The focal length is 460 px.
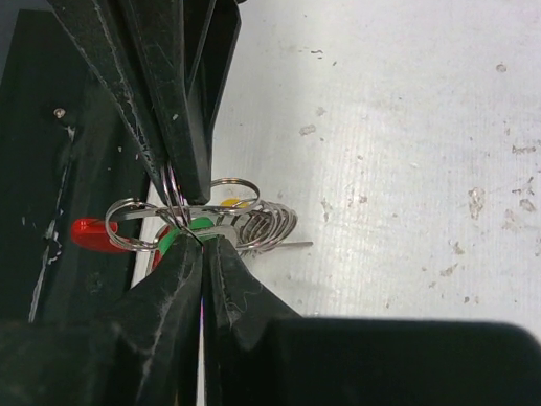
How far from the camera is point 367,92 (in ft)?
1.117

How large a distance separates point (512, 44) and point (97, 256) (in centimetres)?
33.6

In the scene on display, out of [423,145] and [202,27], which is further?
[423,145]

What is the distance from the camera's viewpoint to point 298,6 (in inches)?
13.91

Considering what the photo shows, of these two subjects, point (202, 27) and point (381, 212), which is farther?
point (381, 212)

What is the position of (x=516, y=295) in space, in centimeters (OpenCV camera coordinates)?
(15.6, 5.9, 31.5)

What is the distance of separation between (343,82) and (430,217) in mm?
114

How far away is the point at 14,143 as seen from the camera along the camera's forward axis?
1.079 feet

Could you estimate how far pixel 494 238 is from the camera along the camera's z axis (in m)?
0.322

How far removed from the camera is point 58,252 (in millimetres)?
314

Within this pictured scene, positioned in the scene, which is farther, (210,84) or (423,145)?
(423,145)

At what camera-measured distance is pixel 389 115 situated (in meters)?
0.337

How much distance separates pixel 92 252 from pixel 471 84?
0.975 ft

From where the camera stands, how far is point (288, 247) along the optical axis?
318 mm

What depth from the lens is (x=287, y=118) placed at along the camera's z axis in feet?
1.102

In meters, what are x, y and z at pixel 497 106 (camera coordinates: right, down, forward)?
(0.158, -0.068, 0.340)

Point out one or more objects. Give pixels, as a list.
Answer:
- green tag (165, 245)

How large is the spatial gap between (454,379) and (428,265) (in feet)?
0.981
